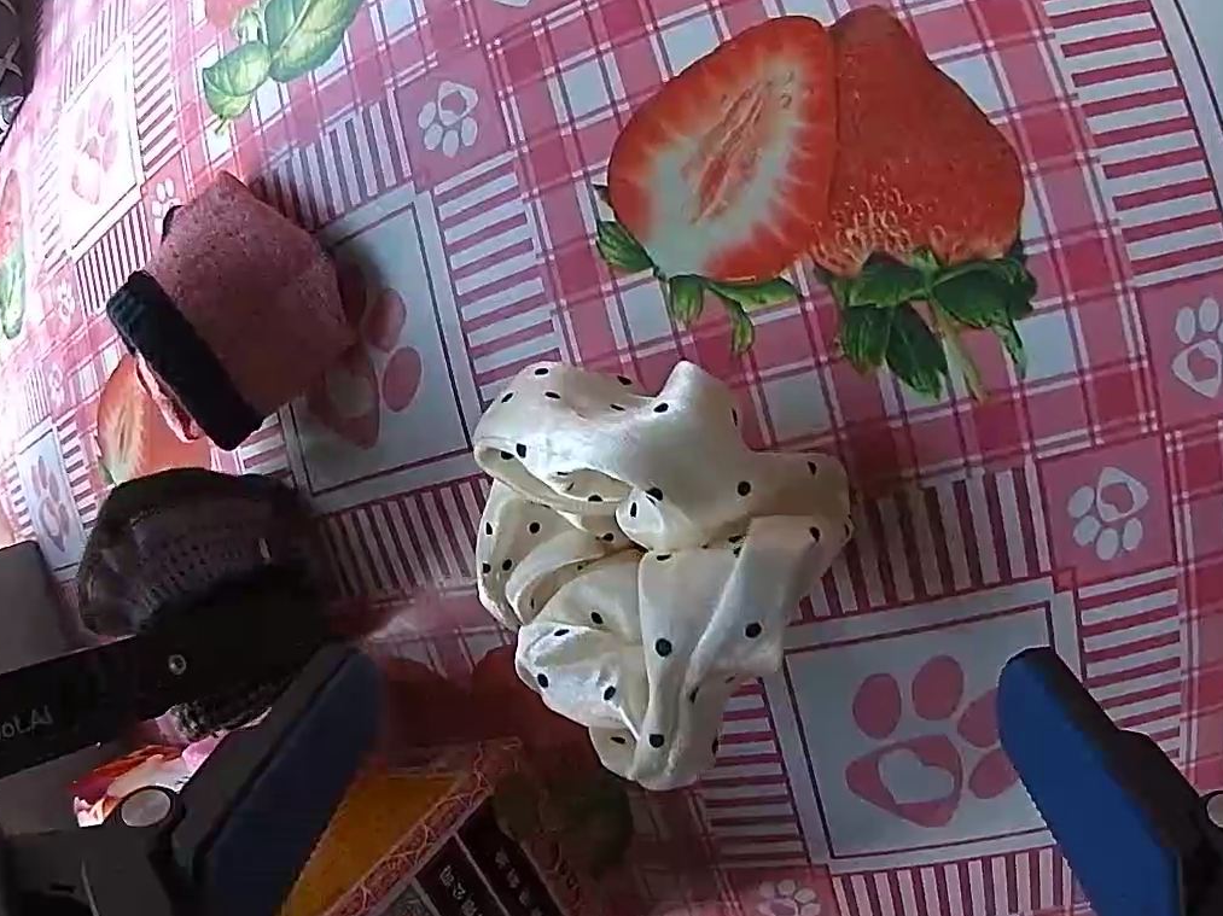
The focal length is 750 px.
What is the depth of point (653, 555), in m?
0.113
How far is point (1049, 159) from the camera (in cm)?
12.7
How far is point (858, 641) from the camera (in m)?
0.158
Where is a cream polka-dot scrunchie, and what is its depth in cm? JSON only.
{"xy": [653, 550], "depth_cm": 11.4}
